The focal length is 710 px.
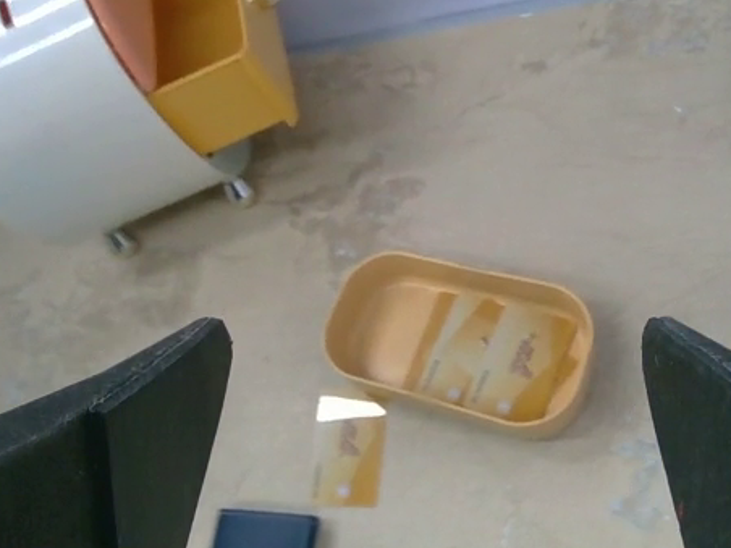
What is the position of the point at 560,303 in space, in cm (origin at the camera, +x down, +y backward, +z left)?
(2.0, -47.9, -13.6)

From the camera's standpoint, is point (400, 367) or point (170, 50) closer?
point (400, 367)

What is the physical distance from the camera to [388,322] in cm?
54.5

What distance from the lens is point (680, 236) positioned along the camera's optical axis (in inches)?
19.43

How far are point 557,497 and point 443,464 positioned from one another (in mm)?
80

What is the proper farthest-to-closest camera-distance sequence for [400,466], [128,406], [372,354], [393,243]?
[393,243], [372,354], [400,466], [128,406]

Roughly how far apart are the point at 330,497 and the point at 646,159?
35.0 centimetres

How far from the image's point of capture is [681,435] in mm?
121

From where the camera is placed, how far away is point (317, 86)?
70.6 cm

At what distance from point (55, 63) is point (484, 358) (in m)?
0.354

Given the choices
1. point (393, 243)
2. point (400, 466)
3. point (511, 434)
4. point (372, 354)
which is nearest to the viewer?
point (511, 434)

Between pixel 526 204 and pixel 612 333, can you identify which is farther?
pixel 526 204

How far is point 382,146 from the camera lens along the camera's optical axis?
2.093ft

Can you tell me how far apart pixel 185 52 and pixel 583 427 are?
447 millimetres

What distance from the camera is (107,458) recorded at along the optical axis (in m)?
0.100

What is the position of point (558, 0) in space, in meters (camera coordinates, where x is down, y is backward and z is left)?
(-0.259, -0.644, -0.184)

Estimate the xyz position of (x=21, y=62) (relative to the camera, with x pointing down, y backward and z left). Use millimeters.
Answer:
(-142, -490, 227)

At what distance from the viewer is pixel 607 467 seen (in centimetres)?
44.2

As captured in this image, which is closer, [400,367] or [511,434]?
[511,434]

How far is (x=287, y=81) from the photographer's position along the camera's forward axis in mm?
552

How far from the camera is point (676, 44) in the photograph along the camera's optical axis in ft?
1.880

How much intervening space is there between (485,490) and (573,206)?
0.226 meters

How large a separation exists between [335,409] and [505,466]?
0.446ft
